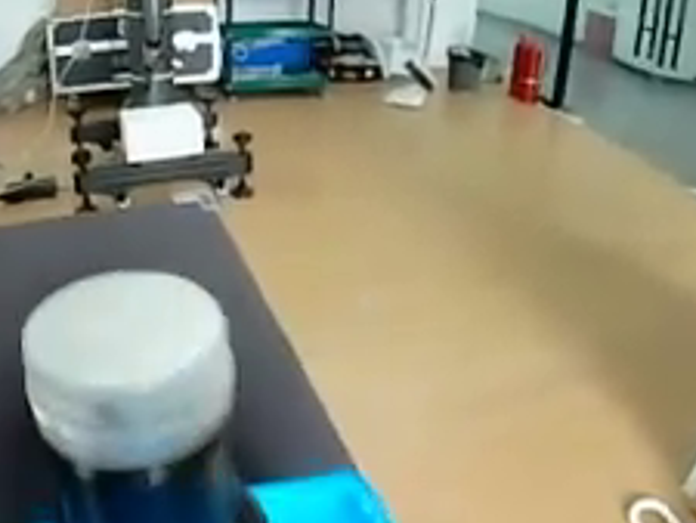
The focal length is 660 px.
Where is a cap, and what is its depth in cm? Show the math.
Location: (125, 351)
Opposite edges: (26, 371), (233, 371)
Size in the image = 233 - 26 = 207 px
Actual size ~ 3.8 cm
Distance from the camera = focal length * actual size / size in the image = 660 * 3.8 / 207 = 12.1 cm
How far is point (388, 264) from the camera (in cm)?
218.6
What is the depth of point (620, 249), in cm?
235.4
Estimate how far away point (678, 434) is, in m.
1.510
